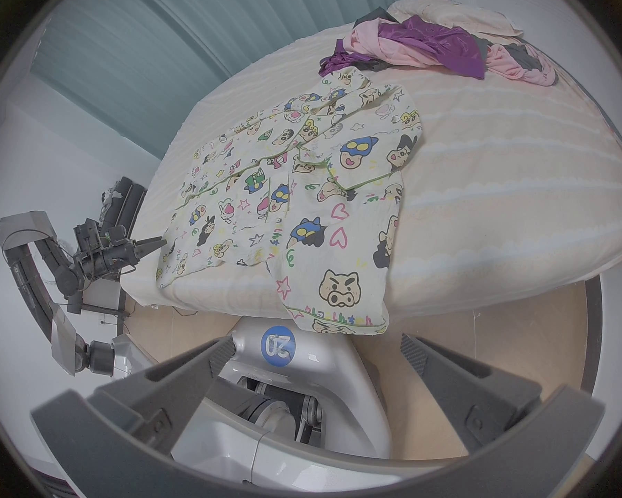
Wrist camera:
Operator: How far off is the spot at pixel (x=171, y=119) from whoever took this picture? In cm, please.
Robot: 135.0
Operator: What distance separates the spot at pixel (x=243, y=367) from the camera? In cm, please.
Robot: 39.8
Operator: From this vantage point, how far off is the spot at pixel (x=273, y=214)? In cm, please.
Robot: 26.4
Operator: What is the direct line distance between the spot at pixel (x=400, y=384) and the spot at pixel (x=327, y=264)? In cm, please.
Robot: 52.7
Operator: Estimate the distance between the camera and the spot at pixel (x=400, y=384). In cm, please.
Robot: 43.0
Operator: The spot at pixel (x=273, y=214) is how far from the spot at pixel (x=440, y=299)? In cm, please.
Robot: 24.7
